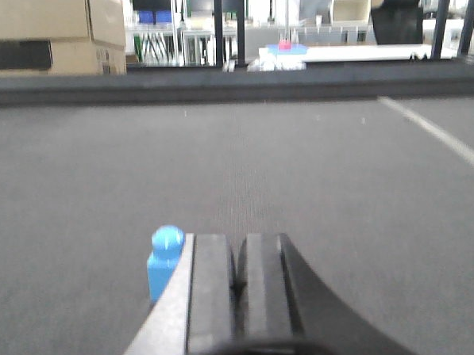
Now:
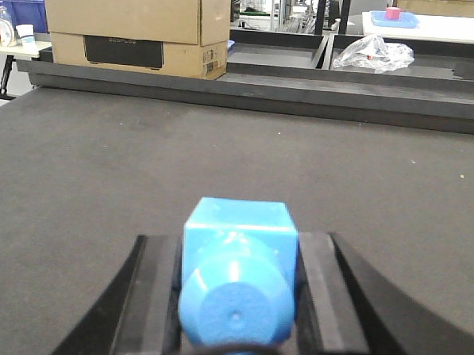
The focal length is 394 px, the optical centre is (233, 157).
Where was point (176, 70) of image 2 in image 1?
[68, 70]
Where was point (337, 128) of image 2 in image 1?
[243, 106]
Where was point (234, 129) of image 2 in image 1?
[137, 115]
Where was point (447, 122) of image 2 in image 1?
[342, 89]
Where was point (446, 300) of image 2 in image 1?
[366, 195]
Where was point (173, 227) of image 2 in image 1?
[63, 185]
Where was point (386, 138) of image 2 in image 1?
[290, 107]
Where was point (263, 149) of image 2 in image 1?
[169, 124]
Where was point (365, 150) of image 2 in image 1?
[272, 115]
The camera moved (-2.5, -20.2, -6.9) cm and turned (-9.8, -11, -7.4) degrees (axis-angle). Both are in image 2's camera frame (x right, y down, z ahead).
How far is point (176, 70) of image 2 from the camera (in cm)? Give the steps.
In image 1: (68, 70)
Lens distortion: small
Without the rotation = (68, 70) rotated by (9.8, 11, 7.4) degrees = (161, -13)
Parallax in y = -13 - 70 = -83 px
Pixels from centre = -13 - 157 = -170 px
Depth = (focal length × move down - pixels from centre × move ahead) / parallax = (394 × (-20.2) - (-170) × (-6.9)) / (-83) = (-7958.8 - 1173) / (-83) = -9131.8 / (-83) = 110.0 cm
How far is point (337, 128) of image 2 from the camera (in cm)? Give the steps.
In image 1: (243, 106)
Lens distortion: small
Without the rotation = (243, 106) rotated by (9.8, 11, 7.4) degrees = (333, 40)
Parallax in y = 40 - 128 = -88 px
Pixels from centre = 40 - 157 = -117 px
Depth = (focal length × move down - pixels from centre × move ahead) / parallax = (394 × (-20.2) - (-117) × (-6.9)) / (-88) = (-7958.8 - 807.3) / (-88) = -8766.1 / (-88) = 99.6 cm
